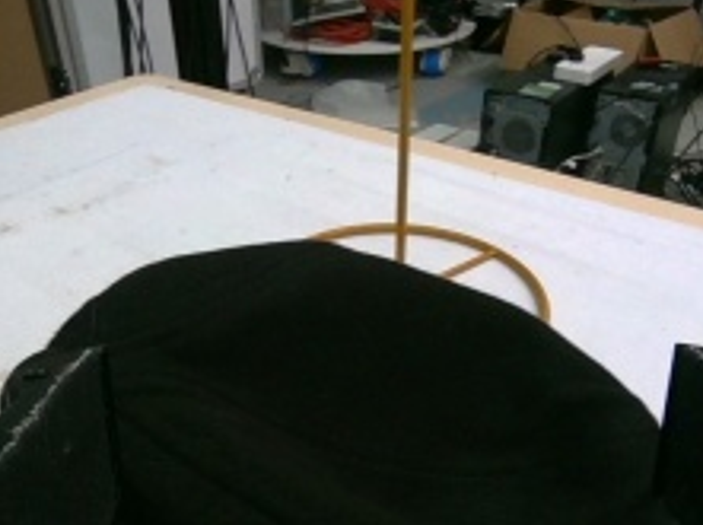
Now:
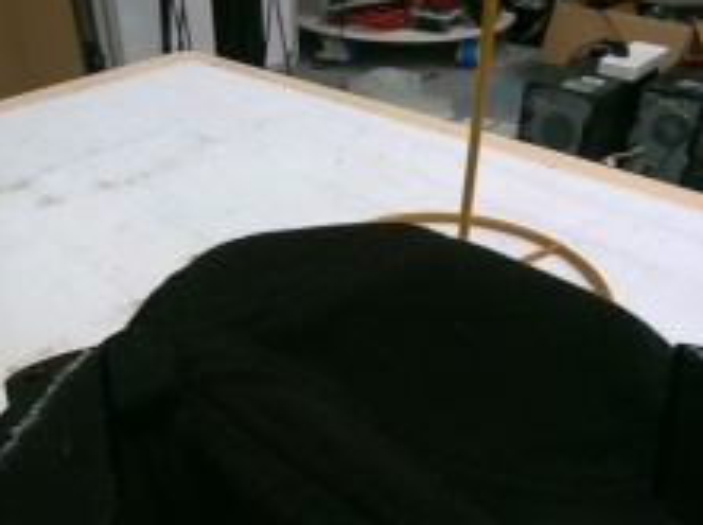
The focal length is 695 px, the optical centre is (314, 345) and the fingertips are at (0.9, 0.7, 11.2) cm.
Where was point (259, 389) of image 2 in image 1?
[163, 401]
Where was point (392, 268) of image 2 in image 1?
[298, 283]
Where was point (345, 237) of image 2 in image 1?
[256, 255]
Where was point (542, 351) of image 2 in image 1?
[445, 353]
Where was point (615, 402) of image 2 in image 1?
[516, 397]
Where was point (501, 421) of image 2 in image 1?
[407, 420]
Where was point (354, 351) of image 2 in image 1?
[263, 361]
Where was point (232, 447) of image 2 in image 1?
[137, 455]
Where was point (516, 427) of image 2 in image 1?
[423, 425]
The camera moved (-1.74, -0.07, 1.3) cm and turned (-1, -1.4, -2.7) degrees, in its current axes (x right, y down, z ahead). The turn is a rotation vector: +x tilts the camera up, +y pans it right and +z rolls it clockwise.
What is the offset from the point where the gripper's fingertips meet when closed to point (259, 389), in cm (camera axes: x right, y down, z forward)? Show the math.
Same point in image 1: (163, 401)
Lens distortion: small
With the camera's turn undone = (163, 401) rotated by (1, 1.4, 2.7) degrees = (179, 382)
Shift in x = 179 - 259 = -80 px
Pixels from centre = 179 - 314 = -135 px
Depth = (focal length * move right - pixels from centre * move ahead) / shift = (695 * (-1.74) - (-135) * 1.3) / (-80) = (-1209.3 - (-175.5)) / (-80) = -1033.8 / (-80) = 12.9 cm
Right of the camera = (x - centre x) * depth / focal length = (259 - 314) * 12.9 / 695 = -1.0 cm
Down from the camera = (y - centre y) * depth / focal length = (389 - 345) * 12.9 / 695 = 0.8 cm
From the fingertips = (right, down, depth) - fingertips = (-1.0, 0.8, 12.9) - (0.9, 0.7, 11.2) = (-1.9, 0.1, 1.7) cm
Would closing now pinch that exact spot? no
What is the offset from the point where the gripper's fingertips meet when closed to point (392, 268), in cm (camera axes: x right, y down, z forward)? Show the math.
Same point in image 1: (298, 283)
Lens distortion: small
With the camera's turn undone = (298, 283) rotated by (1, 1.4, 2.7) degrees = (318, 270)
Shift in x = 318 - 392 = -74 px
Pixels from centre = 318 - 314 = 4 px
Depth = (focal length * move right - pixels from centre * move ahead) / shift = (695 * (-1.74) - 4 * 1.3) / (-74) = (-1209.3 - 5.2) / (-74) = -1214.5 / (-74) = 16.4 cm
Right of the camera = (x - centre x) * depth / focal length = (392 - 314) * 16.4 / 695 = 1.8 cm
Down from the camera = (y - centre y) * depth / focal length = (268 - 345) * 16.4 / 695 = -1.8 cm
From the fingertips = (right, down, depth) - fingertips = (1.8, -1.8, 16.4) - (0.9, 0.7, 11.2) = (0.9, -2.5, 5.2) cm
Would closing now pinch that exact spot? no
